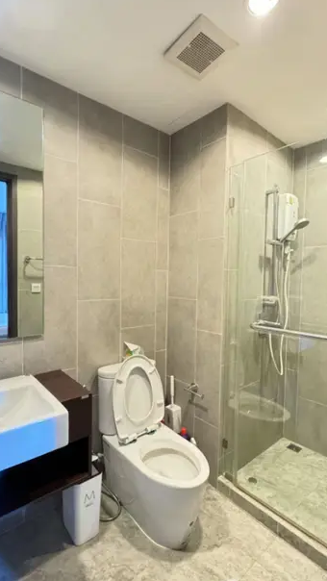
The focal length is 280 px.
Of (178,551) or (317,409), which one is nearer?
(178,551)

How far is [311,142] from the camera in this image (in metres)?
2.06

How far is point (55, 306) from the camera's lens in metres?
1.56

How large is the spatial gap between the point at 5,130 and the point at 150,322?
1390mm

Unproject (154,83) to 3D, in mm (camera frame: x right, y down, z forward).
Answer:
(-51, -1123, 1528)

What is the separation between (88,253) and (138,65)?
1.00 m

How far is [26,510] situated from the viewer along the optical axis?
1.52 metres

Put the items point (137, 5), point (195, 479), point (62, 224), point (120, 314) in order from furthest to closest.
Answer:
point (120, 314)
point (62, 224)
point (195, 479)
point (137, 5)

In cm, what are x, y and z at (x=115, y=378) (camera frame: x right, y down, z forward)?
(-28, 52, 165)

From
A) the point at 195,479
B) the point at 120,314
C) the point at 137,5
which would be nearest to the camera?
the point at 137,5

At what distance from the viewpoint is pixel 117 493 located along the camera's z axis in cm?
163

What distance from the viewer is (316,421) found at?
2.13 m

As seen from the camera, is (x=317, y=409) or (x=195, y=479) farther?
(x=317, y=409)

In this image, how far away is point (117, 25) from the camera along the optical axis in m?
1.19

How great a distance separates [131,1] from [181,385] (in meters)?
2.05

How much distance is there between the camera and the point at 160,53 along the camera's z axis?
4.36 feet

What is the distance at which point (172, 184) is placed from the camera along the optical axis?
2061 mm

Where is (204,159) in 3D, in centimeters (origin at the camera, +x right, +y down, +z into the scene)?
(26, -85, 183)

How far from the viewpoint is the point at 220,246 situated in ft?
5.75

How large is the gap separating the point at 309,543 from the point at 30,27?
2694mm

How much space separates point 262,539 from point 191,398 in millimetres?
788

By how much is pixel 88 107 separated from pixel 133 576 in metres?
2.39

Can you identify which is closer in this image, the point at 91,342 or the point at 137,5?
the point at 137,5
